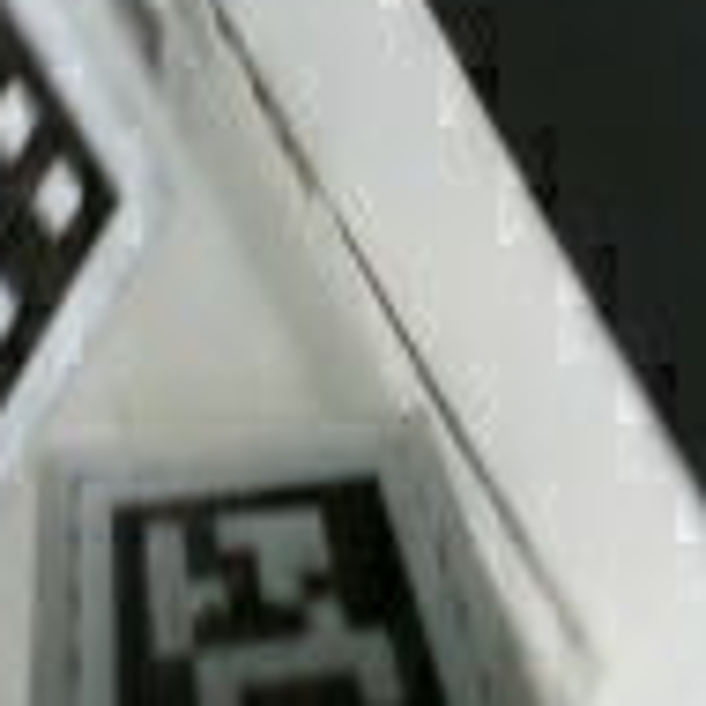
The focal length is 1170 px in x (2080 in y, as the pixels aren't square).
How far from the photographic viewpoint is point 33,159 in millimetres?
97

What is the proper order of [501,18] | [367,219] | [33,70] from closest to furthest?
1. [33,70]
2. [367,219]
3. [501,18]

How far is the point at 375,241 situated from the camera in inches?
6.70

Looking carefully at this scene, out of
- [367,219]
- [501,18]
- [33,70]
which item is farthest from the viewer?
[501,18]

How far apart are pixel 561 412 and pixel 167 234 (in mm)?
93

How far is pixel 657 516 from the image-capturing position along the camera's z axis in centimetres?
18.5

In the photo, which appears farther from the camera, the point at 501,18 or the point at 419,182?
the point at 501,18

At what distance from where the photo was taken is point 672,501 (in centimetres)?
18.5

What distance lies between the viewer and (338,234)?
170mm

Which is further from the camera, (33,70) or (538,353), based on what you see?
(538,353)

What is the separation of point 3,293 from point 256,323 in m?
0.02

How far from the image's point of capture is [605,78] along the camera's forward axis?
20.1 cm

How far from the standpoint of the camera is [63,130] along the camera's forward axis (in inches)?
3.83

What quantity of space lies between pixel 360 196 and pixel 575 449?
0.131ft

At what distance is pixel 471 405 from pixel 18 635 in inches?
3.42

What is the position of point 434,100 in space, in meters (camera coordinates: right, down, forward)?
(0.012, -0.020, 0.168)

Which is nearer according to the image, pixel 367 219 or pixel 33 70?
pixel 33 70

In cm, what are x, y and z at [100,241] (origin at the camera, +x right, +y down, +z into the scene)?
(-2.2, -0.5, 9.9)

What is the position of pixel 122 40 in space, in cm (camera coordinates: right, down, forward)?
(-1.9, -1.5, 9.8)

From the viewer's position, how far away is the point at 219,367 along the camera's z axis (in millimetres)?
103

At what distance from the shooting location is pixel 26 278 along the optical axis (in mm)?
99
